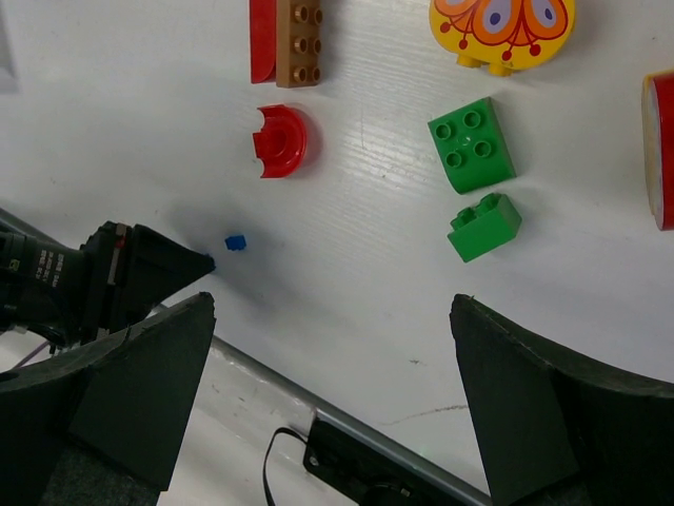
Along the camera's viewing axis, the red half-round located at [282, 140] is 28.2 cm out.
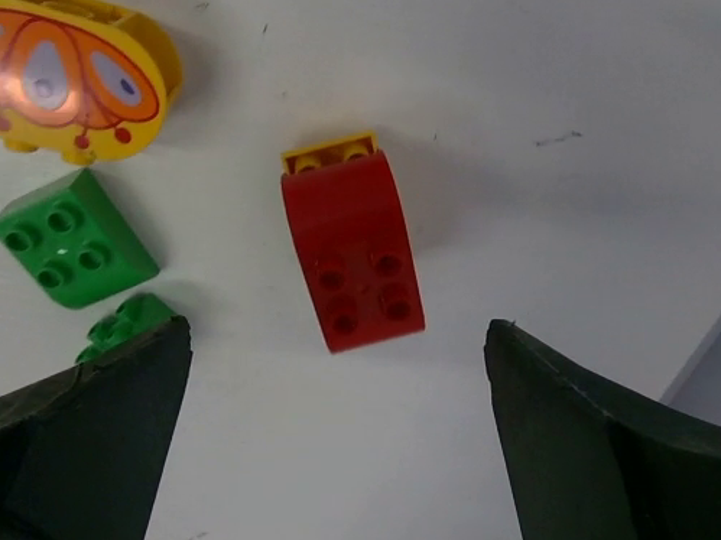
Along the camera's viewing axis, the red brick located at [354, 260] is 16.2 cm out.
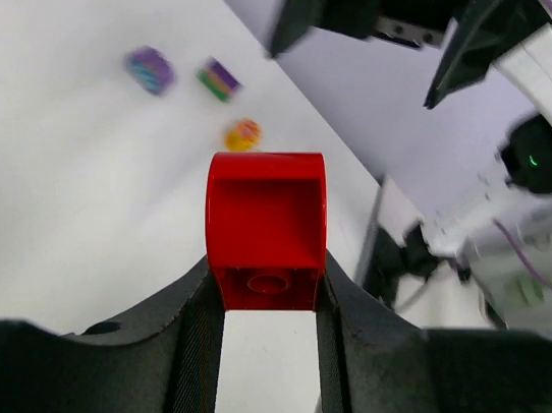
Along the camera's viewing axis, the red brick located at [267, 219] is 11.3 cm out.
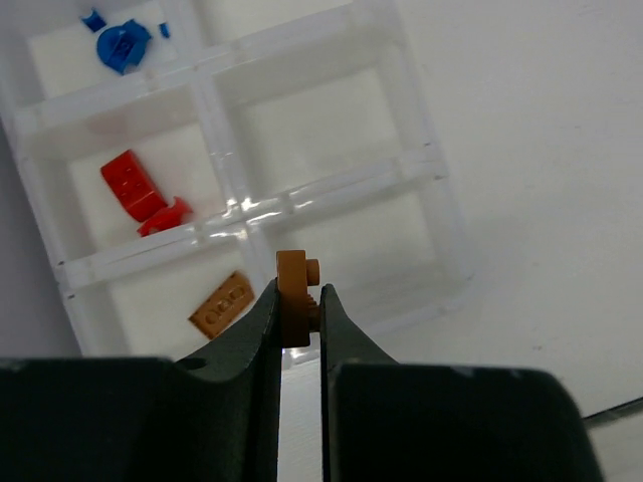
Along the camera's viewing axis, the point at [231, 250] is 37.7 cm out.
